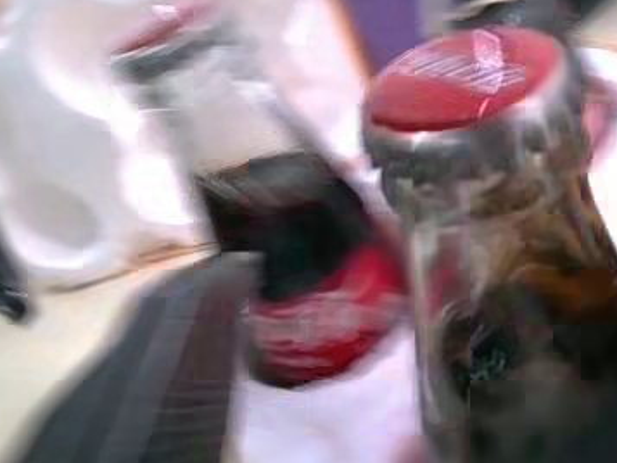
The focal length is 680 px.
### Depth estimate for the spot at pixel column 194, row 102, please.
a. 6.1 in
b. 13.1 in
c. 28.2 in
a. 6.1 in

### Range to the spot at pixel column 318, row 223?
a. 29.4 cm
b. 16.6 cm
b. 16.6 cm

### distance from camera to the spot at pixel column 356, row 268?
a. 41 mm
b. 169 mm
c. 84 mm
b. 169 mm

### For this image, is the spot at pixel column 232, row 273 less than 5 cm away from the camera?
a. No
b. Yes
a. No

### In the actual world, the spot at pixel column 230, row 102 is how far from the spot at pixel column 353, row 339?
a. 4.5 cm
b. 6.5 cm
b. 6.5 cm

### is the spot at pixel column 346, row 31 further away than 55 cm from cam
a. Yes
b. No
b. No

